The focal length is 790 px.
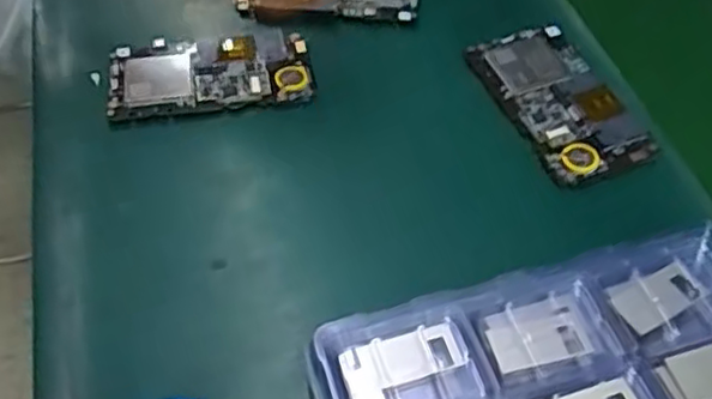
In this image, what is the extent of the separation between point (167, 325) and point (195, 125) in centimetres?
13.4

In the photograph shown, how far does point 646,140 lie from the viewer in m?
0.46

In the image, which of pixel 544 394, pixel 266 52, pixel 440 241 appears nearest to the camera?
pixel 544 394

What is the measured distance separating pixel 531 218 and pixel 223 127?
7.34 inches

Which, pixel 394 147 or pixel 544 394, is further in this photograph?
pixel 394 147

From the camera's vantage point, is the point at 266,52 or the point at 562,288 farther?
the point at 266,52

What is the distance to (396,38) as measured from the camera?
52.7 cm

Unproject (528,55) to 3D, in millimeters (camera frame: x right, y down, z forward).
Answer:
(111, -93, 509)

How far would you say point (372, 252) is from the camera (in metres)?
0.41

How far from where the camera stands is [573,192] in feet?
1.45

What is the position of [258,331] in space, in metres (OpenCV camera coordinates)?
(-0.048, 0.064, 0.385)

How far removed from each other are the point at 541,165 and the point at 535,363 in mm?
142

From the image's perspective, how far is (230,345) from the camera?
382 mm

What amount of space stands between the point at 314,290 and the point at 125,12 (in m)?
0.26

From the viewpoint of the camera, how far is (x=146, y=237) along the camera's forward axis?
0.42 metres

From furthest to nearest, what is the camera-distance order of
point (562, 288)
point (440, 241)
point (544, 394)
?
point (440, 241) → point (562, 288) → point (544, 394)

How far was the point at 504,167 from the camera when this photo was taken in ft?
1.48

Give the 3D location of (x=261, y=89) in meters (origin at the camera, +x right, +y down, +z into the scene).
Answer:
(-0.059, -0.069, 0.490)

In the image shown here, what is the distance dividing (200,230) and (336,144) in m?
0.10

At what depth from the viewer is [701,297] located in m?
0.37

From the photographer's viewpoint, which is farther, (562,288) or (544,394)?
(562,288)

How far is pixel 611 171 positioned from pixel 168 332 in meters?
0.26

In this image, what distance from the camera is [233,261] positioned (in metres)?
0.41
